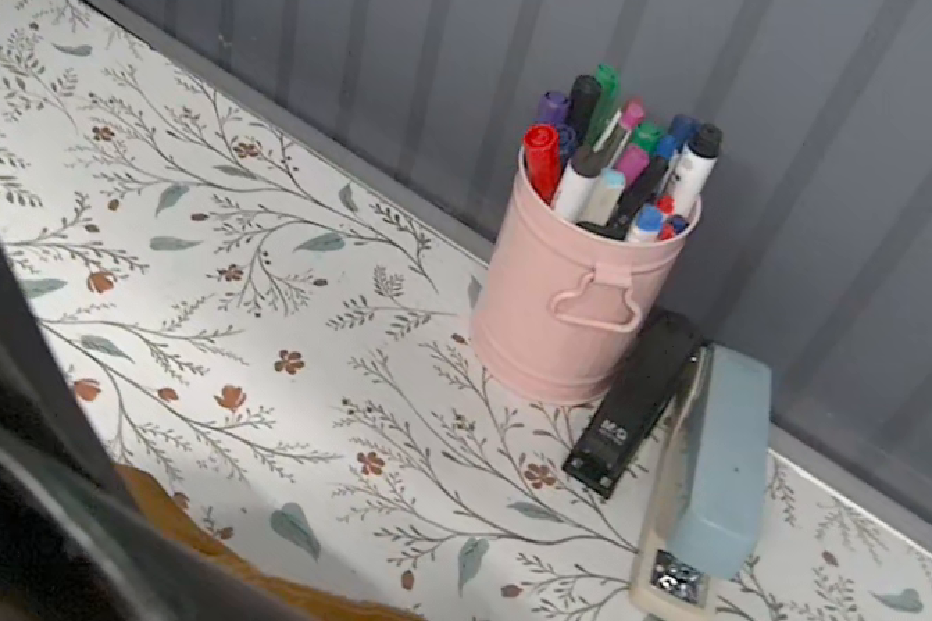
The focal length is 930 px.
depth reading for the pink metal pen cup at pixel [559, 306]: 48 centimeters.
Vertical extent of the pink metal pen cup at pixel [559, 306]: 11 centimeters.
